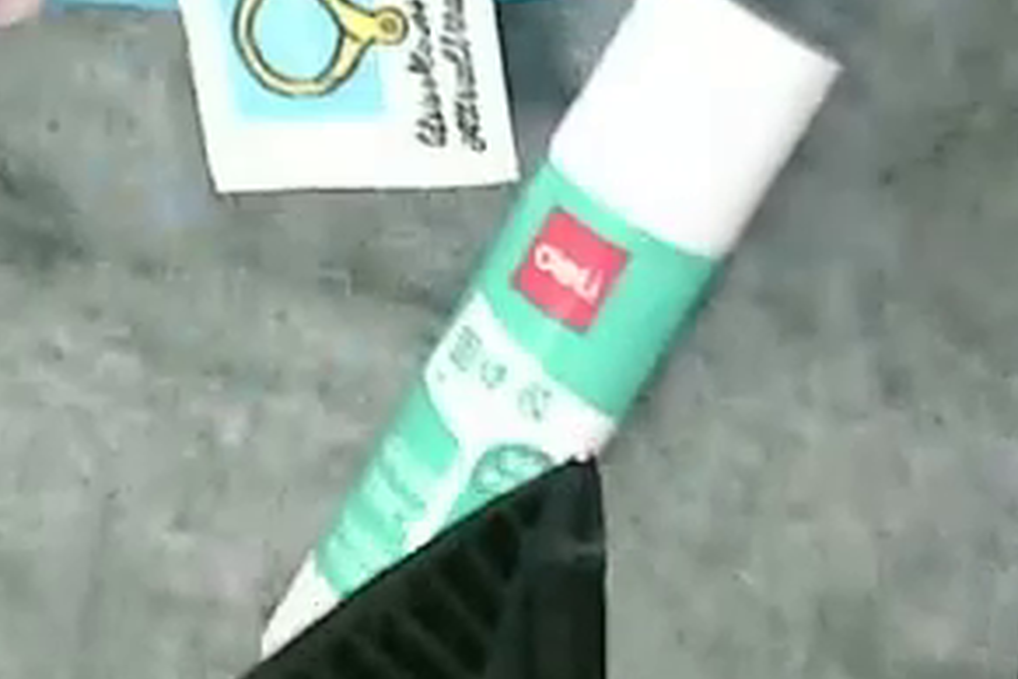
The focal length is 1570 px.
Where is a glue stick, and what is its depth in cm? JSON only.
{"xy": [543, 369], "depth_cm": 15.8}
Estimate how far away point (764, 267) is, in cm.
17.1
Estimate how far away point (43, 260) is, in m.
0.172
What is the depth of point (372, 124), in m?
0.165
